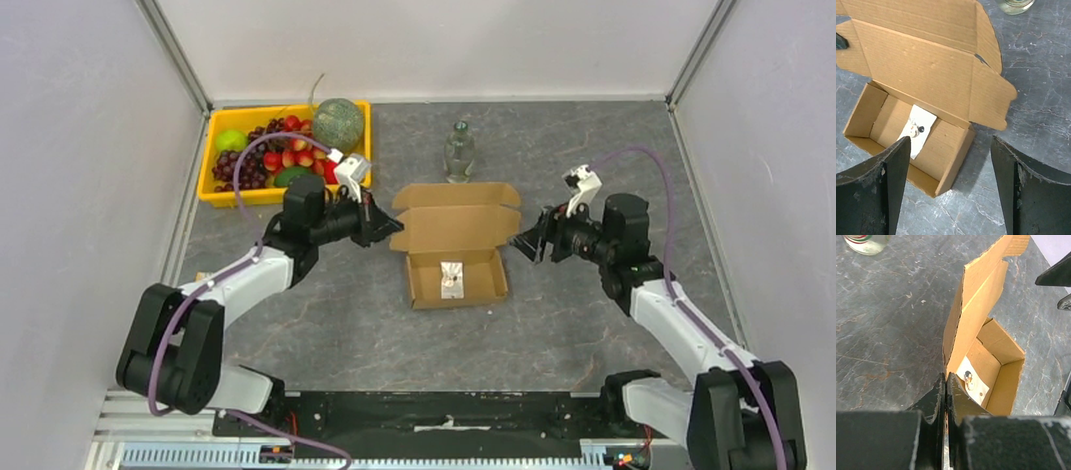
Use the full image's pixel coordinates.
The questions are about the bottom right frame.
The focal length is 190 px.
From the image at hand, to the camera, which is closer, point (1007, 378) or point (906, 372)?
point (906, 372)

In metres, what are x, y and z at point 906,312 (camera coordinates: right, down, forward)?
(-0.073, -0.061, 0.293)

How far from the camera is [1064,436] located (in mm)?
31

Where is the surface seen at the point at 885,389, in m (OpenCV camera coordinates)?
(-0.088, 0.048, 0.246)

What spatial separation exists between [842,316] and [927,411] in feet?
0.730

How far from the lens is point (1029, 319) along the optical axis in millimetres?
469

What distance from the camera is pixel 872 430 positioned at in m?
0.031

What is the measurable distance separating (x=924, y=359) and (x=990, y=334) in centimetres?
12.3

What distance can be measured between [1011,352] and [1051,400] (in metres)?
0.181

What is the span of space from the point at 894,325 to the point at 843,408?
126 millimetres

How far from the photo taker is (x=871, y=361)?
246mm

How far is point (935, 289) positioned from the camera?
0.336 m

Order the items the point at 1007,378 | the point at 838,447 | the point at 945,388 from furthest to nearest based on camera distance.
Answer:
the point at 1007,378
the point at 945,388
the point at 838,447

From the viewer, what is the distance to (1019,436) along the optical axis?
3.1 centimetres

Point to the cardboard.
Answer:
(985,318)

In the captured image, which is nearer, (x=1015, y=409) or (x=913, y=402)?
(x=913, y=402)

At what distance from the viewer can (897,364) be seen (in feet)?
0.865

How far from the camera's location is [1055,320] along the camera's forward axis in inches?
21.23
